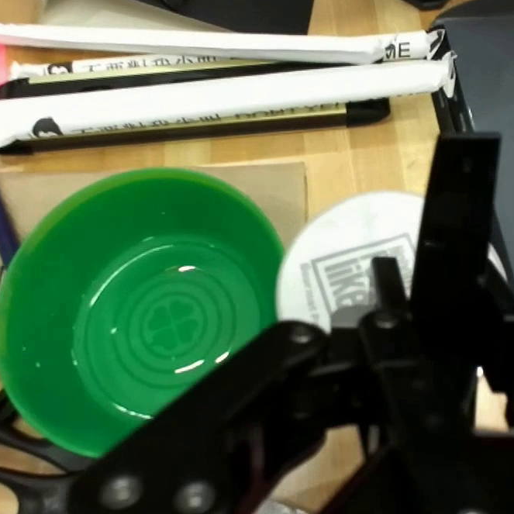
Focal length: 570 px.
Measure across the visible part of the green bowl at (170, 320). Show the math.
Actual span ≈ 11.9 cm
Edges: (5, 390), (248, 198)
Span in pixels = √((248 - 5)² + (390 - 198)²) = 310 px
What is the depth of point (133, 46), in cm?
32.3
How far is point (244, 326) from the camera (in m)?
0.27
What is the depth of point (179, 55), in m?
0.33
